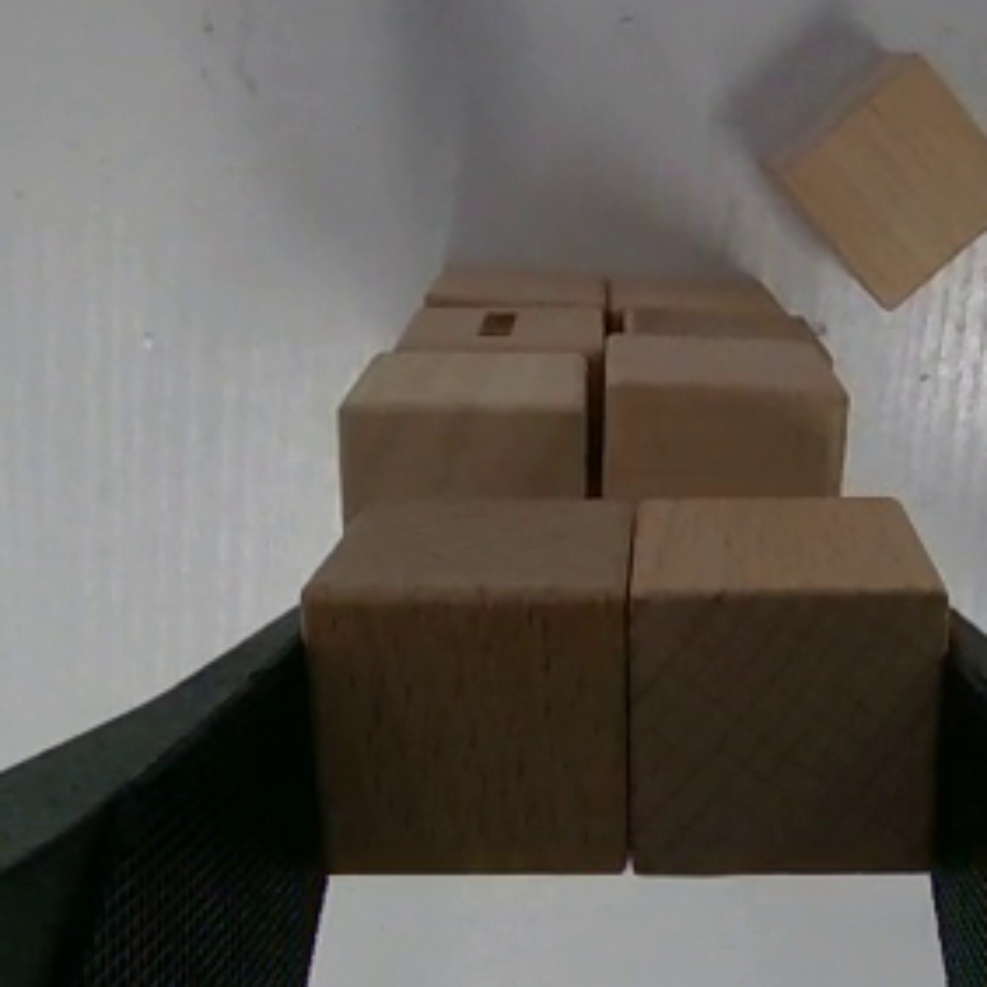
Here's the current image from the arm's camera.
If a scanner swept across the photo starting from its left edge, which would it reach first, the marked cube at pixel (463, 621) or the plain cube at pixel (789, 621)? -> the marked cube
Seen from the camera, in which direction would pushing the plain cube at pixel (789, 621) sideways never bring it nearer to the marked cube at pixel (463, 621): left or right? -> right
